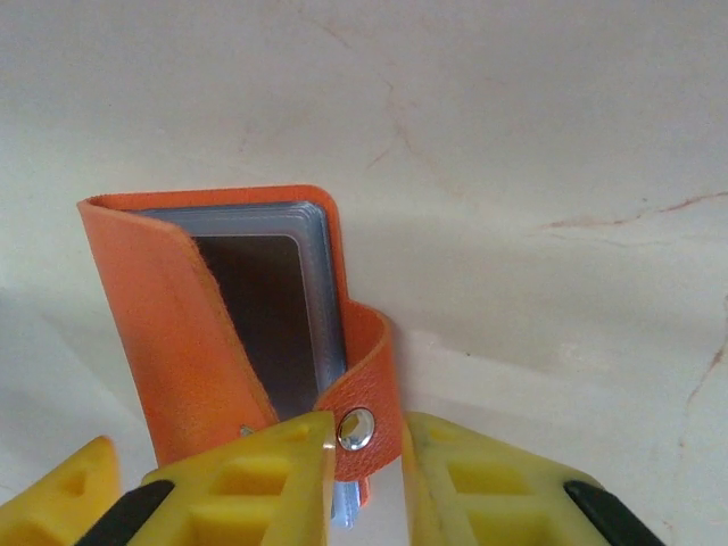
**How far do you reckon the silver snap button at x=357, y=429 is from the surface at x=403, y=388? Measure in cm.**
2.4 cm

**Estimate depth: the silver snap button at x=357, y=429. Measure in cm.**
10.0 cm

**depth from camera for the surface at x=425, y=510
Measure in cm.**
6.5 cm

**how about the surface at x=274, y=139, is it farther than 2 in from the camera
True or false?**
True

